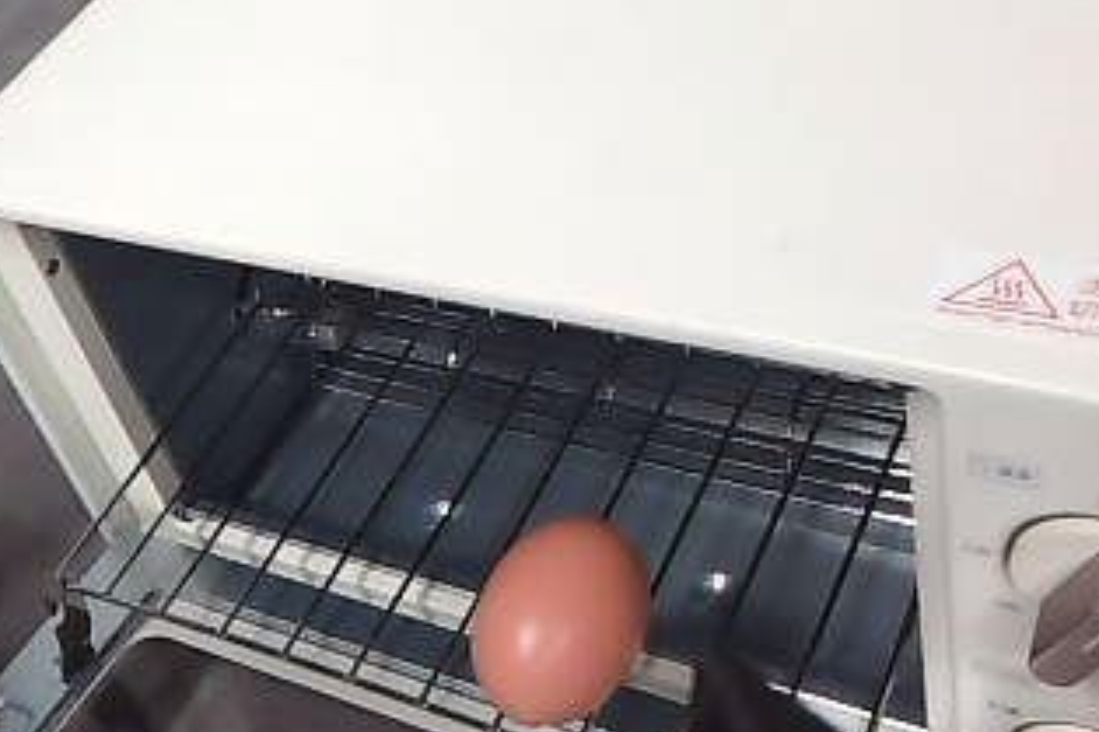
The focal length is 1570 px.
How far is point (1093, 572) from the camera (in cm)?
31.2
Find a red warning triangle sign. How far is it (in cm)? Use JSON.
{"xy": [1016, 292], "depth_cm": 31.4}
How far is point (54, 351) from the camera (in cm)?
50.3
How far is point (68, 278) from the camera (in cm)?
48.1
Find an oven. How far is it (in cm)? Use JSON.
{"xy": [866, 222], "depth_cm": 34.0}
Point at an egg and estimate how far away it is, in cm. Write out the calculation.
Location: (565, 607)
Opposite edges: (505, 708), (616, 530)
Apparent size = sqrt((616 - 505)^2 + (708 - 530)^2) = 210 px
Real size: about 5.9 cm
Distance from the camera = focal length * real size / apparent size = 1570 * 5.9 / 210 = 44.1 cm
